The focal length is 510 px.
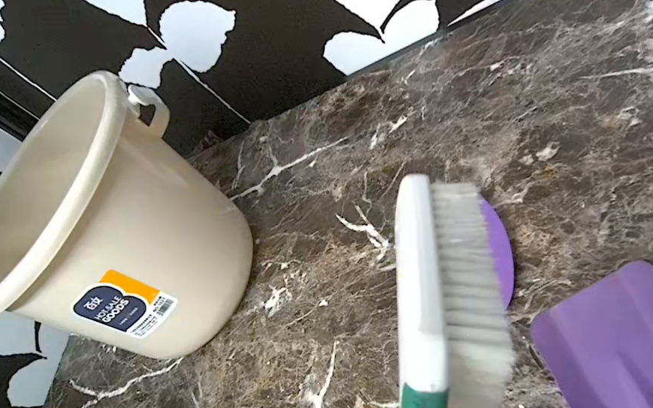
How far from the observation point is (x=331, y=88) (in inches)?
25.54

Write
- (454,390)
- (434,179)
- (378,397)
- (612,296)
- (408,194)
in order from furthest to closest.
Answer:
(434,179)
(378,397)
(612,296)
(408,194)
(454,390)

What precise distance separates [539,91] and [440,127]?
8.5cm

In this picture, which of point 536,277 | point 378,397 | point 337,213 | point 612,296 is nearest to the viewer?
point 612,296

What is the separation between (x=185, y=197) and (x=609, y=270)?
0.331 metres

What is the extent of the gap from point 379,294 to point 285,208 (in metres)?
0.175

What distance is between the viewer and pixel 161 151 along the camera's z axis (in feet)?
1.470

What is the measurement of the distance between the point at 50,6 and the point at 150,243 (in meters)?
0.365

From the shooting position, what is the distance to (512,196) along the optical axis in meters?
0.362

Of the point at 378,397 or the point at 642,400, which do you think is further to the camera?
the point at 378,397

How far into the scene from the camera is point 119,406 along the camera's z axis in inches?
21.57

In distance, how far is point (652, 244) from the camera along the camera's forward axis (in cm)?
28.1

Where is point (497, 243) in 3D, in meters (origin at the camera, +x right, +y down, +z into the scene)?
(0.117, 0.026, 0.334)

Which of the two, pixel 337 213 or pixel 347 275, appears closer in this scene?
pixel 347 275

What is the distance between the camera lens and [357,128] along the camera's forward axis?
52.4cm

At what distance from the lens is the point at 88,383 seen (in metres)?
0.613

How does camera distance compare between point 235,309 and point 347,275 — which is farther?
point 235,309

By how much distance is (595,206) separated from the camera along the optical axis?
1.037 ft

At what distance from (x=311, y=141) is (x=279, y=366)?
237mm

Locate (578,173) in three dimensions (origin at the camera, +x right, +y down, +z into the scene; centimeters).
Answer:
(17.1, -1.8, 33.7)

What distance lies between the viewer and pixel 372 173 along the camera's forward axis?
47.5 centimetres

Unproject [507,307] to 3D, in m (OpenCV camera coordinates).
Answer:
(0.119, 0.063, 0.316)

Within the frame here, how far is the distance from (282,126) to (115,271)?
27.9 centimetres
